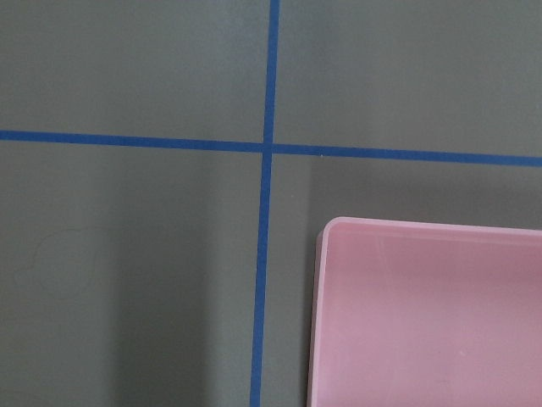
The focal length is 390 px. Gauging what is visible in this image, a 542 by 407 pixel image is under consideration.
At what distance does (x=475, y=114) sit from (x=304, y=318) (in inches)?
10.97

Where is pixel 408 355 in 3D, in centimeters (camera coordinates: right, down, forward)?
(13.8, 15.5, 39.7)

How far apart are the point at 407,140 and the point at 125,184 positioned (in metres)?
0.296

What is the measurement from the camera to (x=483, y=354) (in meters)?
0.398

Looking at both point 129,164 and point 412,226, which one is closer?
point 412,226

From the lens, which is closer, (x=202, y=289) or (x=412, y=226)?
(x=412, y=226)

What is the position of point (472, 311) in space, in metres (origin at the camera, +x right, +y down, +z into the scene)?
(0.206, 0.112, 0.400)

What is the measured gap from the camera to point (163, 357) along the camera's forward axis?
1.291ft

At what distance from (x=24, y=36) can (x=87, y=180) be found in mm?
167

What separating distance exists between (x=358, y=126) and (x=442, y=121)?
8.9 cm

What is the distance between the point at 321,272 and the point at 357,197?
0.432ft

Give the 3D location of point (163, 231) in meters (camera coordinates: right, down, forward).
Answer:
(-0.112, 0.029, 0.401)

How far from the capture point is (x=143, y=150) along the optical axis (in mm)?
405

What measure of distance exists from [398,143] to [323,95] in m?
0.093

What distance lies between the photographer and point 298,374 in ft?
1.294

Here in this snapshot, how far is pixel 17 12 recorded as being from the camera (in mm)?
410

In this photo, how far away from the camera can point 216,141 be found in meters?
0.407

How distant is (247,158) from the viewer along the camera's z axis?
0.407 m

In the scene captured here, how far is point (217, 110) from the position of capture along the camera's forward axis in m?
0.409

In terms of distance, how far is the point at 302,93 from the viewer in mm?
411

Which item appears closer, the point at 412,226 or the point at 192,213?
the point at 412,226
